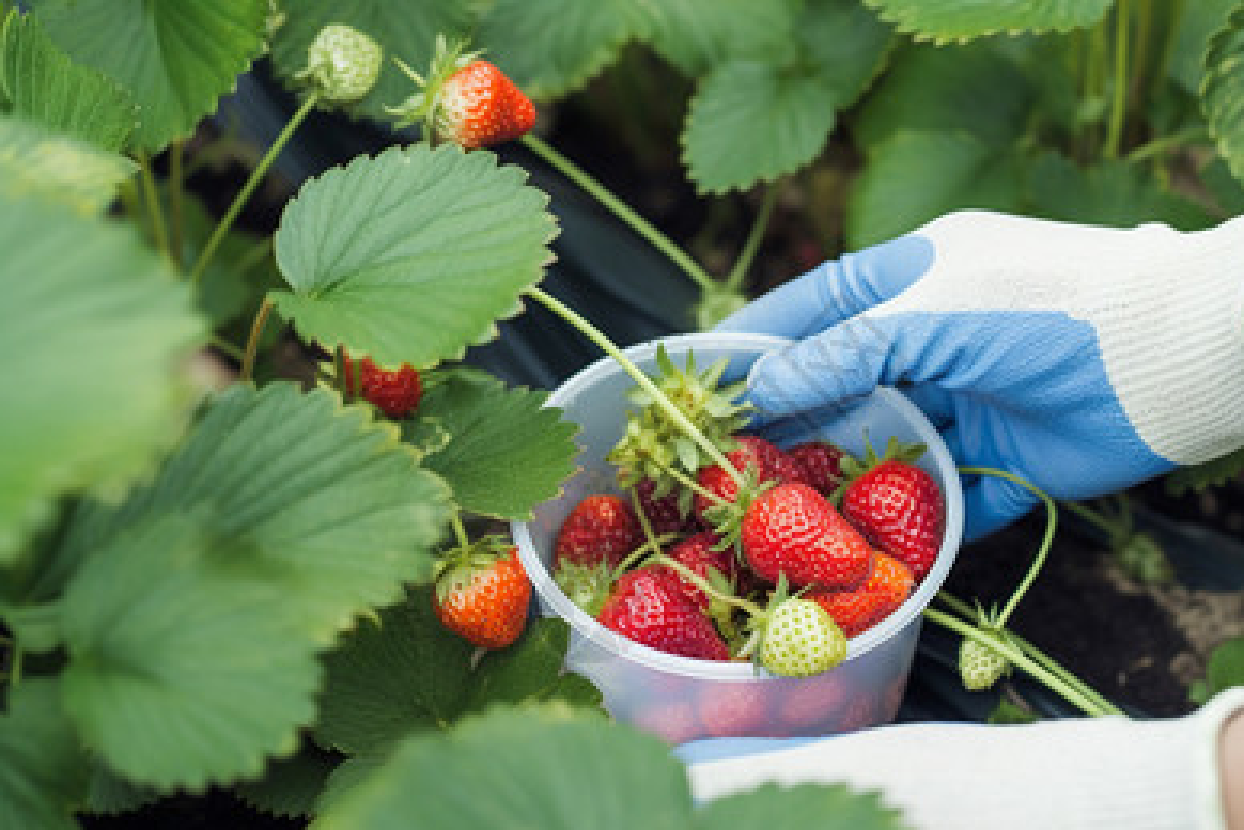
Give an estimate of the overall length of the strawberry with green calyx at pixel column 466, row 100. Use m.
around 0.046 metres
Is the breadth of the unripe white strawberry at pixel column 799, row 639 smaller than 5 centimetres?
Yes.
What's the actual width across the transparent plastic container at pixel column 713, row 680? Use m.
Roughly 0.135 metres.
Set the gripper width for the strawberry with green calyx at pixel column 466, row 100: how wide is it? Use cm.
Probably around 2.8 centimetres.
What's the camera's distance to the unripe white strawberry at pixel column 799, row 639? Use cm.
It's roughly 66.1 centimetres from the lens.
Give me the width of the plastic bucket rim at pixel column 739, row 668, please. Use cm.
Around 13.8 centimetres across.
